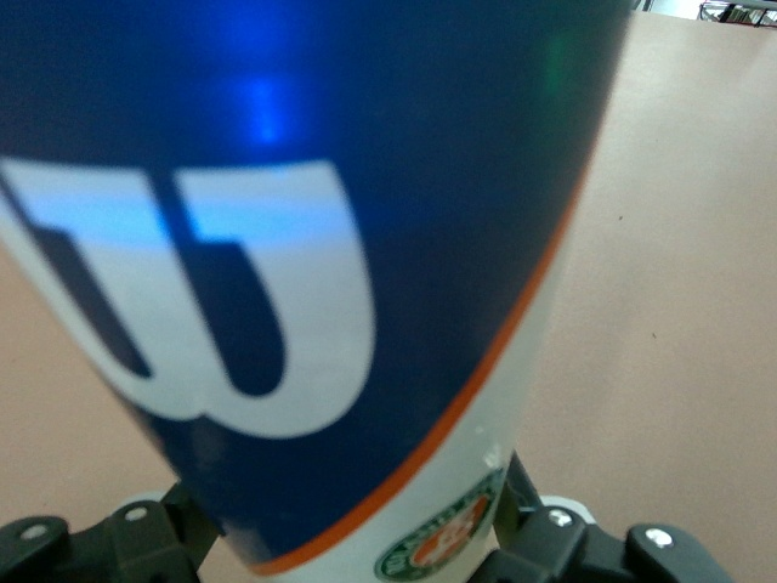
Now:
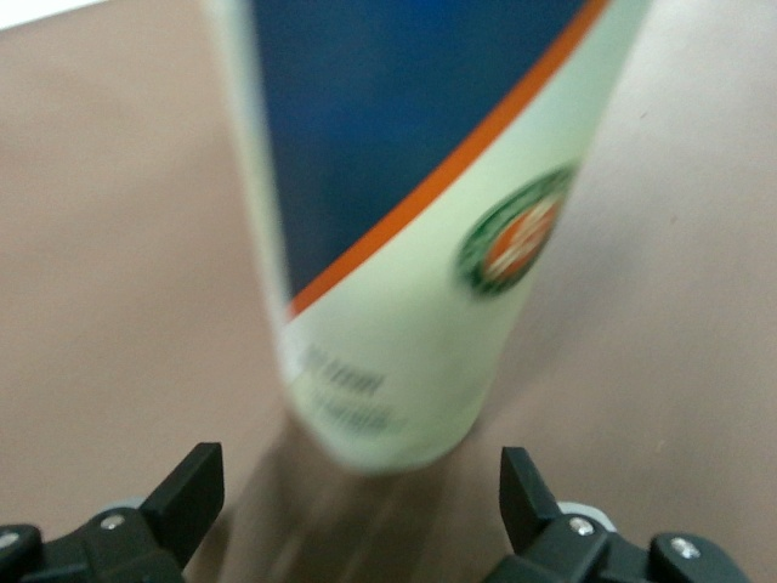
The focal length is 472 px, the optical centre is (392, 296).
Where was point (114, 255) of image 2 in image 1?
[86, 401]
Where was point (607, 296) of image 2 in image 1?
[587, 429]
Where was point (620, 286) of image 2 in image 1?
[600, 415]
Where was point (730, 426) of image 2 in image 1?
out of view
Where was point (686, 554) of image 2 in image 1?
on the gripper
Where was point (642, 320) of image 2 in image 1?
[624, 455]
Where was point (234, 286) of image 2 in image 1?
hidden
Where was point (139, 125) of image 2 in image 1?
hidden
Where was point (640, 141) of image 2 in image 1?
[615, 246]
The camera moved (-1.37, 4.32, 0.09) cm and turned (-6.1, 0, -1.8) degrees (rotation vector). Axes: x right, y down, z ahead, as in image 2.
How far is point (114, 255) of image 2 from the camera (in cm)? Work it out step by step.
Same point in image 1: (86, 401)
Lens distortion: small
Corrected for the turn = (86, 401) rotated by (6.1, 0, 1.8) degrees = (89, 340)
Parallax in y = 340 - 255 = 85 px
Pixels from centre = 340 - 296 = 44 px
Depth = (focal length * move down - pixels from centre * move ahead) / parallax = (472 * 4.32 - 44 * 0.09) / 85 = (2039.04 - 3.96) / 85 = 2035.08 / 85 = 23.9 cm
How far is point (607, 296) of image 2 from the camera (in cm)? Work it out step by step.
Same point in image 1: (587, 429)
Lens distortion: small
Corrected for the turn = (587, 429) rotated by (6.1, 0, 1.8) degrees = (579, 382)
Parallax in y = 382 - 296 = 86 px
Pixels from centre = 382 - 296 = 86 px
Depth = (focal length * move down - pixels from centre * move ahead) / parallax = (472 * 4.32 - 86 * 0.09) / 86 = (2039.04 - 7.74) / 86 = 2031.3 / 86 = 23.6 cm
